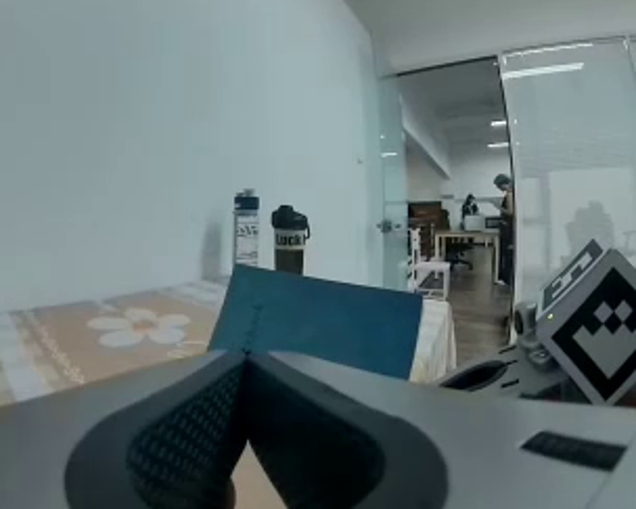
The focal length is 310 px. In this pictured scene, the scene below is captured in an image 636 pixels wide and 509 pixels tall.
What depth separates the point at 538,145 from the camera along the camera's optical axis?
2.21m

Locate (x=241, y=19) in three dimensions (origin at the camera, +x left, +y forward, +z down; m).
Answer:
(0.236, 0.870, -0.801)

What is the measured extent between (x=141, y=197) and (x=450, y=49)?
8.688 ft

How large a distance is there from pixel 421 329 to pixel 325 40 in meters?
1.51

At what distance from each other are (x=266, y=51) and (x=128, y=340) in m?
1.07

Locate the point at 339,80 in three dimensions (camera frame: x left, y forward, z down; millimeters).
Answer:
(-151, 1578, -941)

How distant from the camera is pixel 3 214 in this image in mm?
387

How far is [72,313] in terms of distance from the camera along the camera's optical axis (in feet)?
1.55

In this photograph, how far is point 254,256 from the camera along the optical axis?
86.4 centimetres

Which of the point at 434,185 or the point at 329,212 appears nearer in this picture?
the point at 329,212

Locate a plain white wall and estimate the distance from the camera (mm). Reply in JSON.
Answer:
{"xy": [1, 72], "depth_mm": 326}

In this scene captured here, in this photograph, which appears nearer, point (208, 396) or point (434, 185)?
point (208, 396)

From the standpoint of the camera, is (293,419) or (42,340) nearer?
(293,419)

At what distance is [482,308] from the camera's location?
3.64 m

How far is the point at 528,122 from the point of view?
2196 millimetres

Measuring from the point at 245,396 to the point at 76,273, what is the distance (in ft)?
2.05

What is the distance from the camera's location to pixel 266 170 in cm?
106.3

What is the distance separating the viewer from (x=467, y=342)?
2775 mm
